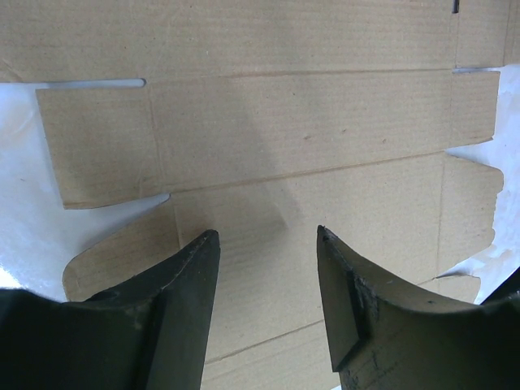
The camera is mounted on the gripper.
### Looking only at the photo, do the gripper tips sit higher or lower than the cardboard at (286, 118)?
lower

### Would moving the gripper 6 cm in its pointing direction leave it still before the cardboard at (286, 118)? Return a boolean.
false

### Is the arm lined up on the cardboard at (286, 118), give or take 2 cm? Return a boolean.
false

